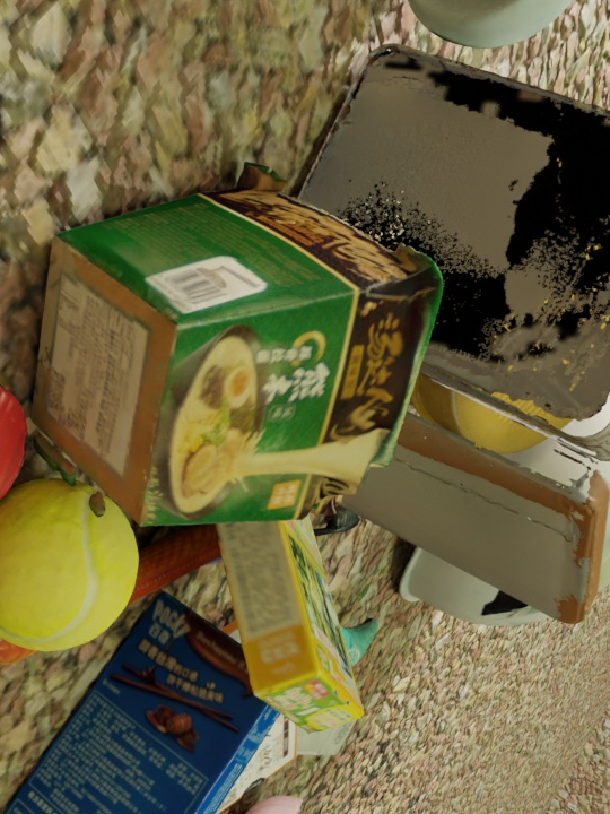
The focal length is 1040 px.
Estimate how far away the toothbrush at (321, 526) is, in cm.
60.3
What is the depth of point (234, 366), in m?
0.337
